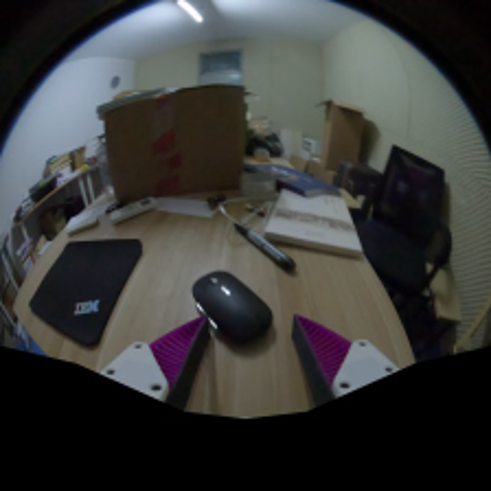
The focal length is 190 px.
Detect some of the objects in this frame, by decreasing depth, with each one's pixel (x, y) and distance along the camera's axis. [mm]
1. cardboard box: [299, 163]; 2552 mm
2. cardboard box: [314, 169]; 2144 mm
3. cardboard box: [343, 121]; 1433 mm
4. blue book: [294, 180]; 517 mm
5. clear plastic container: [101, 156]; 468 mm
6. white paper sheet: [169, 204]; 453 mm
7. clear plastic container: [253, 185]; 449 mm
8. cardboard box: [183, 141]; 423 mm
9. white remote control: [134, 209]; 408 mm
10. white book: [325, 222]; 349 mm
11. black marker pen: [279, 257]; 269 mm
12. black computer mouse: [237, 312]; 178 mm

